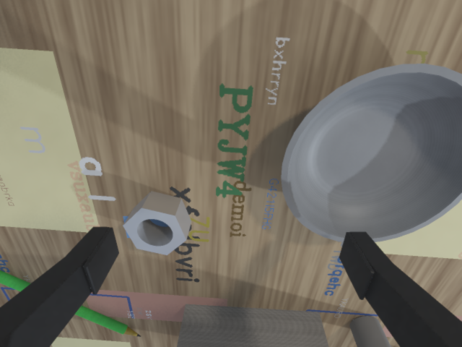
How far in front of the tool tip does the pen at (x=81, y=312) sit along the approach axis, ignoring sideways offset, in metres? 0.040
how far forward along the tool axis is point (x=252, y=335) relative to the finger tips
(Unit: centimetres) 2.0
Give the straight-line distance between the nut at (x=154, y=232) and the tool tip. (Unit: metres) 0.063
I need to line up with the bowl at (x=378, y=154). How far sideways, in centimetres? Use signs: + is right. +7.7
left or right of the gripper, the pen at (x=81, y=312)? left
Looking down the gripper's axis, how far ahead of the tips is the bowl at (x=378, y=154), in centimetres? 3.0
